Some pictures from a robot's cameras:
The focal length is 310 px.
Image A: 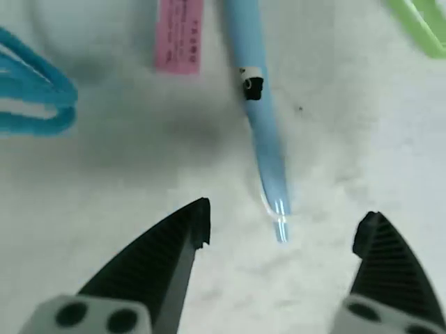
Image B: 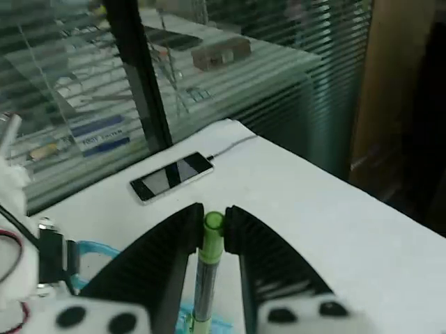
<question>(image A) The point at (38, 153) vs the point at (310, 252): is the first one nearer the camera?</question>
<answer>yes</answer>
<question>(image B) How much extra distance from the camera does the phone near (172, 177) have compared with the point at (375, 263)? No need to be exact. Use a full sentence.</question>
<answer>The depth of the phone near (172, 177) exceeds that of the point at (375, 263) by 190 mm.</answer>
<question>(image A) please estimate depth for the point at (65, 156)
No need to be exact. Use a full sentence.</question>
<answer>The depth of the point at (65, 156) is 127 mm.</answer>
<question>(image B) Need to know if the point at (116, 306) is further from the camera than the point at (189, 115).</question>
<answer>no</answer>
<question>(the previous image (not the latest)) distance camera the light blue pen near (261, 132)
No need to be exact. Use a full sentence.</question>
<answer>The z-distance from the camera to the light blue pen near (261, 132) is 134 mm.</answer>
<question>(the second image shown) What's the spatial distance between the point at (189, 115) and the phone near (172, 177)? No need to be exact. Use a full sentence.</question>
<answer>From the point at (189, 115) to the phone near (172, 177) it is 219 mm.</answer>
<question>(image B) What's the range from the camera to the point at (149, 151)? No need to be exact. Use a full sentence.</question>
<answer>The camera is separated from the point at (149, 151) by 803 mm.</answer>
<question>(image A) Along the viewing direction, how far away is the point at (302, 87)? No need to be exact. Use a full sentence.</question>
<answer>The point at (302, 87) appears at a camera distance of 132 mm.</answer>
